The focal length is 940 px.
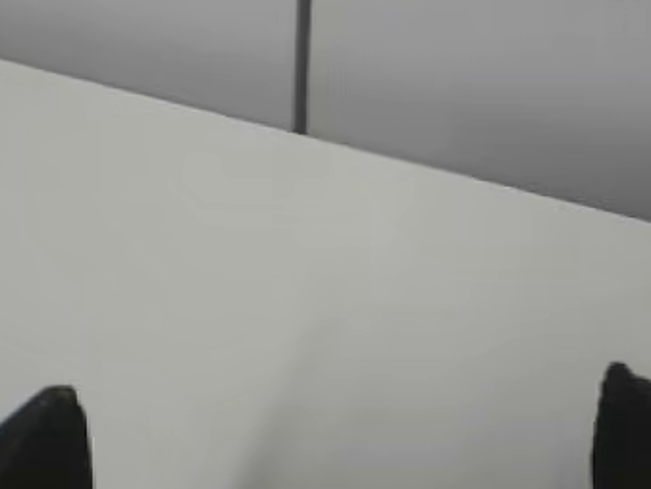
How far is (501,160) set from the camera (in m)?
0.29

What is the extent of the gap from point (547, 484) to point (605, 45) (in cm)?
11.9

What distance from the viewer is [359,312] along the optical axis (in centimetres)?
23.7

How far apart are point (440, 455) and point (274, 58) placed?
0.432 feet

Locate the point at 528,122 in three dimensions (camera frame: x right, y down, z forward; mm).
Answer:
(60, -36, 277)

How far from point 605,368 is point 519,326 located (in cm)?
2.3

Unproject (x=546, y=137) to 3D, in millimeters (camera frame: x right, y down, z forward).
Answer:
(66, -32, 280)

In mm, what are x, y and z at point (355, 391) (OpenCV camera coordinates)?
(7, 35, 222)

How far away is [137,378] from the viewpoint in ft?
0.73

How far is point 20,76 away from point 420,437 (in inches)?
6.60

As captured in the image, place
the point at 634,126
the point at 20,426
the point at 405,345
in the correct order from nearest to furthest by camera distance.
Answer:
the point at 20,426
the point at 405,345
the point at 634,126

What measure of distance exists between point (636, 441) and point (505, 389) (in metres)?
0.12

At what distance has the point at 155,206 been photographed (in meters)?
0.26

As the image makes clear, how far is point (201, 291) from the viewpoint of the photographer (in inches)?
9.46

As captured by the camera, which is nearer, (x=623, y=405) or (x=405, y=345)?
(x=623, y=405)

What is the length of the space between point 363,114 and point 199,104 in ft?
0.19

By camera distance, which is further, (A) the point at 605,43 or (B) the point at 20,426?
(A) the point at 605,43

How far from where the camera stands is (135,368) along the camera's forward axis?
22.5 cm

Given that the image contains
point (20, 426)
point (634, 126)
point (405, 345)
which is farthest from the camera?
point (634, 126)

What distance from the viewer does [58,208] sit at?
257mm

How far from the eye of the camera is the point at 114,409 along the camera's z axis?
218 mm

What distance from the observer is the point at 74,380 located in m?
0.22

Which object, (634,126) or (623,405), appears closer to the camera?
(623,405)
